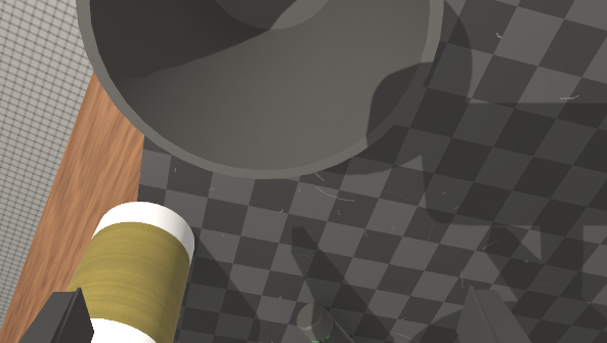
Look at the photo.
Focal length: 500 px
The cup at (x=260, y=32) and pixel (x=57, y=7) differ in depth, and the closer of them is the cup at (x=260, y=32).
Pixel (x=570, y=173) and the bottle at (x=131, y=303) differ in depth, and the closer of them is the bottle at (x=131, y=303).
Pixel (x=50, y=39) and pixel (x=424, y=218) differ in depth, and the closer of them is pixel (x=424, y=218).
Pixel (x=2, y=185) and pixel (x=522, y=254) differ in depth, and the closer of them is pixel (x=522, y=254).
